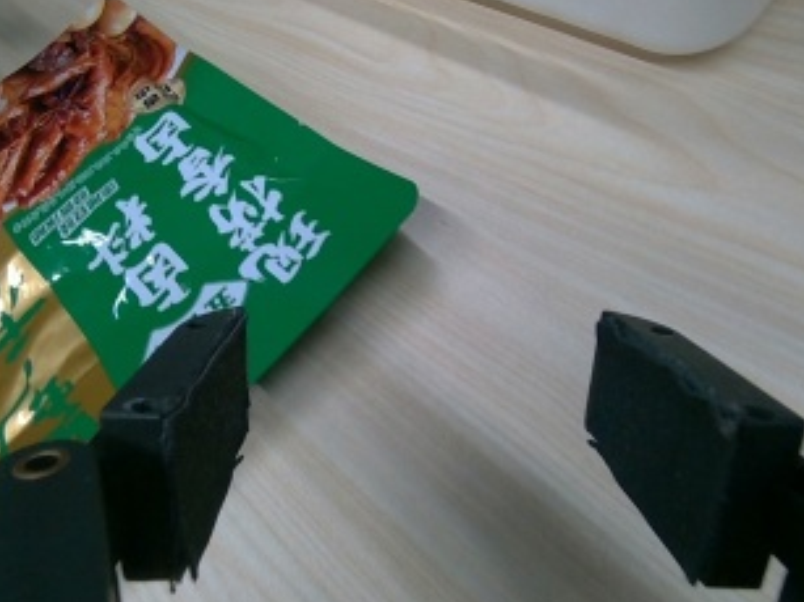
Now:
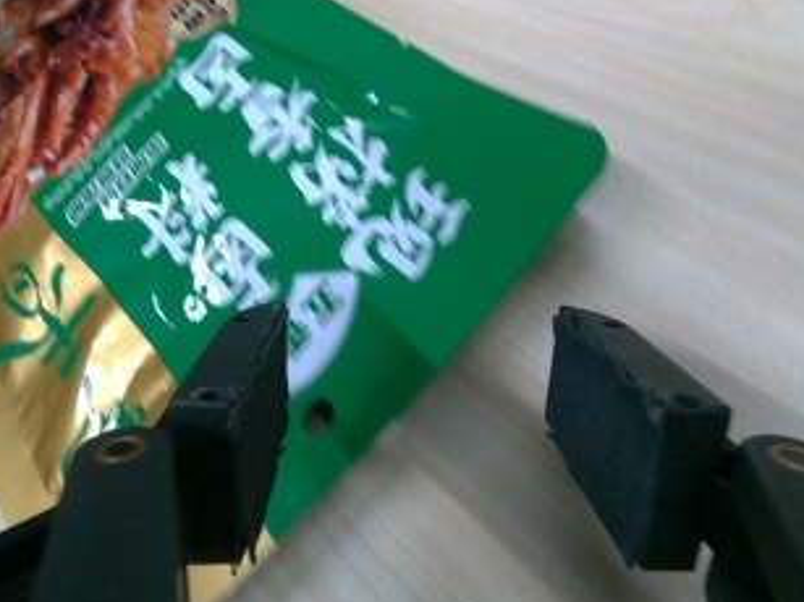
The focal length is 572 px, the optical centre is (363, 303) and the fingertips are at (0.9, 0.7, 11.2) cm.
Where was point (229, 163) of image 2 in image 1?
[163, 202]
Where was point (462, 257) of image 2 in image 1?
[318, 267]
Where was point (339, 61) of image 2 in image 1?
[254, 135]
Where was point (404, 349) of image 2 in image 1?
[270, 333]
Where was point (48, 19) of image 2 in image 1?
[37, 93]
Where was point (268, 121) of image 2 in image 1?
[197, 174]
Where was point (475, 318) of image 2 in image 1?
[321, 310]
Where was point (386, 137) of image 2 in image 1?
[281, 188]
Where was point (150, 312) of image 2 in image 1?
[87, 311]
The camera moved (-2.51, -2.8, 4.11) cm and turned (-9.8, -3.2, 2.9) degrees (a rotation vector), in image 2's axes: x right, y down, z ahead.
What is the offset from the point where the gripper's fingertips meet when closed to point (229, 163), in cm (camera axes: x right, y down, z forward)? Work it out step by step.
In image 1: (163, 202)
Lens distortion: small
Without the rotation = (163, 202) rotated by (9.8, 3.2, -2.9) degrees = (183, 110)
Shift in y = 110 - 163 = -53 px
Pixels from centre = 110 - 303 = -193 px
Depth = (focal length * move down - pixels from centre * move ahead) / shift = (572 * (-2.8) - (-193) * 4.11) / (-53) = (-1601.6 - (-793.23)) / (-53) = -808.37 / (-53) = 15.3 cm
Right of the camera = (x - centre x) * depth / focal length = (229 - 363) * 15.3 / 572 = -3.6 cm
Down from the camera = (y - centre y) * depth / focal length = (163 - 303) * 15.3 / 572 = -3.7 cm
Offset = (right, down, depth) - fingertips = (-3.6, -3.7, 15.3) - (0.9, 0.7, 11.2) = (-4.5, -4.4, 4.1) cm
Between the fingers? no
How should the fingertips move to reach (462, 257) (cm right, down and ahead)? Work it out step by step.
In image 1: (318, 267)
Lens distortion: small
Without the rotation = (318, 267) rotated by (9.8, 3.2, -2.9) degrees = (345, 169)
Shift in x = 345 - 462 = -117 px
Pixels from centre = 345 - 363 = -18 px
Depth = (focal length * move right - pixels from centre * move ahead) / shift = (572 * (-2.51) - (-18) * 4.11) / (-117) = (-1435.72 - (-73.98)) / (-117) = -1361.74 / (-117) = 11.6 cm
Right of the camera = (x - centre x) * depth / focal length = (462 - 363) * 11.6 / 572 = 2.0 cm
Down from the camera = (y - centre y) * depth / focal length = (257 - 303) * 11.6 / 572 = -0.9 cm
Offset = (right, down, depth) - fingertips = (2.0, -0.9, 11.6) - (0.9, 0.7, 11.2) = (1.1, -1.6, 0.4) cm
Between the fingers? maybe
